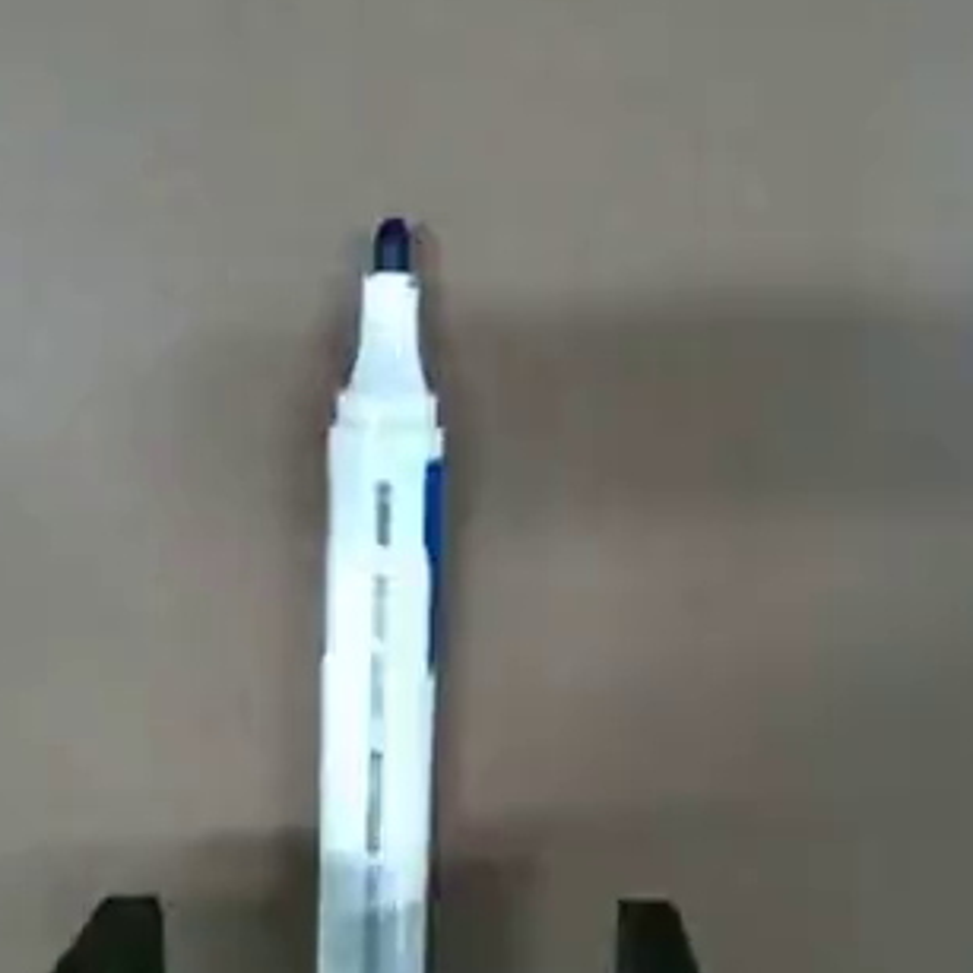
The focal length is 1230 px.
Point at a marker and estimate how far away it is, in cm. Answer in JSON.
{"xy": [385, 442], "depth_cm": 15.5}
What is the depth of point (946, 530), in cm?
16.5
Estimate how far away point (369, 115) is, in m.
0.156
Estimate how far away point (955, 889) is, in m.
0.172
